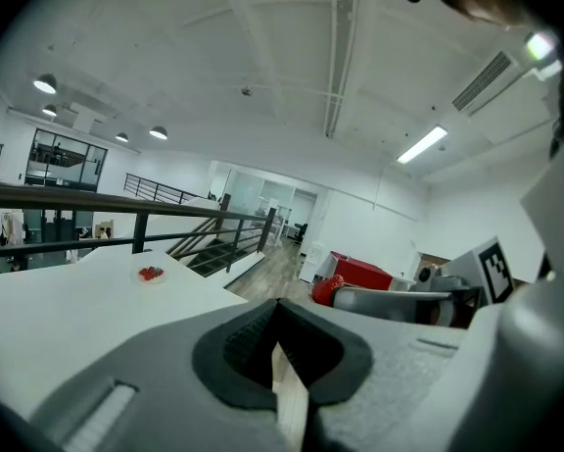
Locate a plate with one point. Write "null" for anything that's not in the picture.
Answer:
[150, 272]
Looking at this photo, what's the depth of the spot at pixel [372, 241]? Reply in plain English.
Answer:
The camera's distance to the spot at pixel [372, 241] comes out to 11 ft.
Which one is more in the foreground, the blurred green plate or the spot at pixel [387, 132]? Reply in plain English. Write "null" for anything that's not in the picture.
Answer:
null
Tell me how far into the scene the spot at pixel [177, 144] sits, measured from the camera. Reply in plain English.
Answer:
Along the camera's viewing axis, the spot at pixel [177, 144] is 13 ft out.
